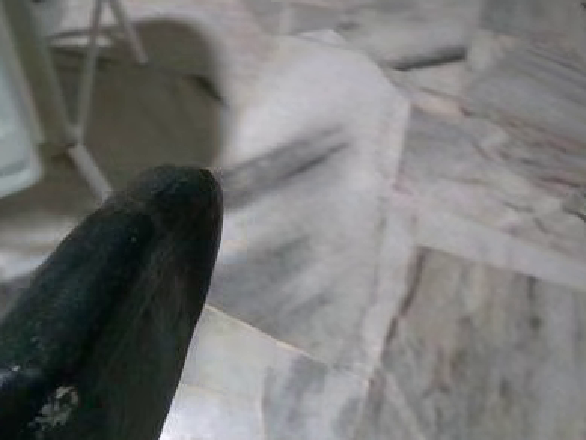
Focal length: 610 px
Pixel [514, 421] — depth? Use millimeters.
Roughly 844 millimeters.
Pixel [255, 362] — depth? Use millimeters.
Roughly 869 millimeters.
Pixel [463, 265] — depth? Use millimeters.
Roughly 983 millimeters.
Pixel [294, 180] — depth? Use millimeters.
Roughly 1063 millimeters.
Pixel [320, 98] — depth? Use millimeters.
Roughly 1191 millimeters.
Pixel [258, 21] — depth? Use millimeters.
Roughly 1322 millimeters.
